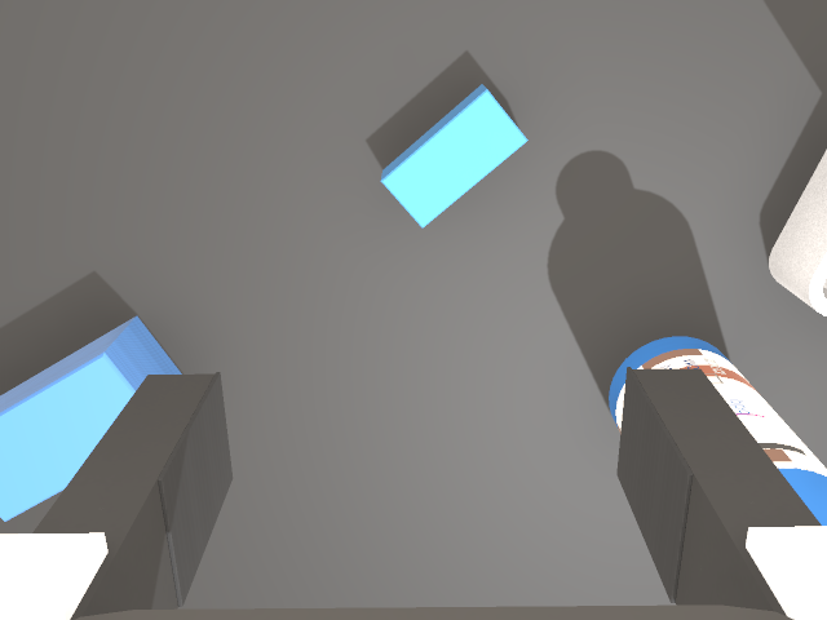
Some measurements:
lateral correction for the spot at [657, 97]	right
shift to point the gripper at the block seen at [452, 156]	13 mm right; 7 mm up
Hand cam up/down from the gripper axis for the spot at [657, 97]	up
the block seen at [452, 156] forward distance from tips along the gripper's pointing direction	209 mm
